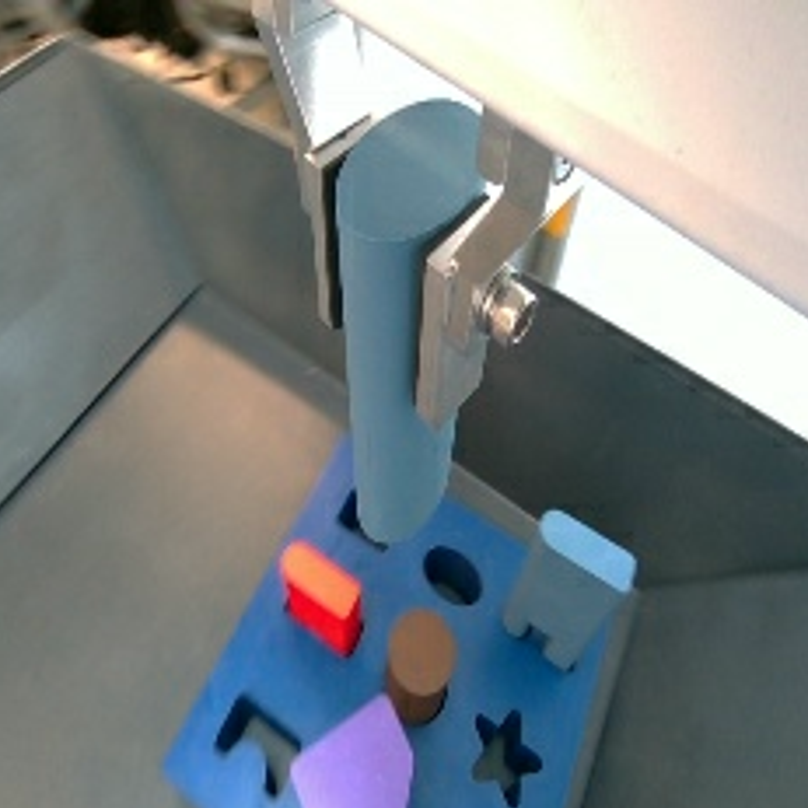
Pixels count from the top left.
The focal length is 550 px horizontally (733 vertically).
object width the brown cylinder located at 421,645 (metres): 0.04
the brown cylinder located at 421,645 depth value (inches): 13
